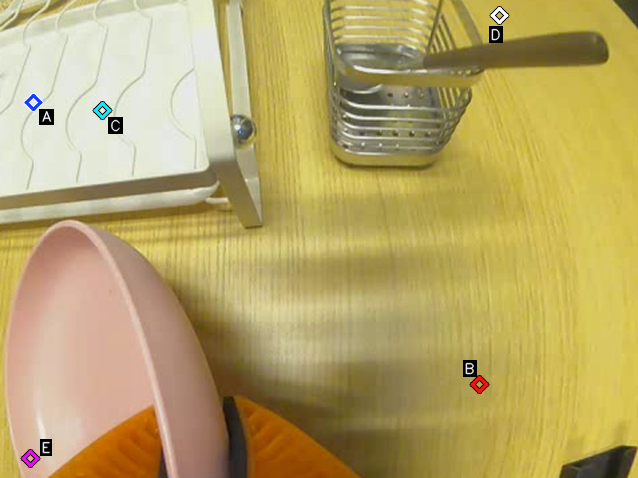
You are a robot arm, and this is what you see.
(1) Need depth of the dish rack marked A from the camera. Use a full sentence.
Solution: The dish rack marked A appears at a camera distance of 28.0 centimetres.
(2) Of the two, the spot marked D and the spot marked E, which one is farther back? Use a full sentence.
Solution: Between the spot marked D and the spot marked E, the object deeper in the scene is the spot marked D.
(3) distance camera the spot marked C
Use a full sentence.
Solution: From the lens, the spot marked C is about 27.7 centimetres away.
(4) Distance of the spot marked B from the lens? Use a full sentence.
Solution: The spot marked B sits 21.3 centimetres from the camera.
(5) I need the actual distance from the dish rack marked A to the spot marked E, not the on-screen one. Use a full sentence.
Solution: A string stretched from the dish rack marked A to the spot marked E would measure 30.2 centimetres.
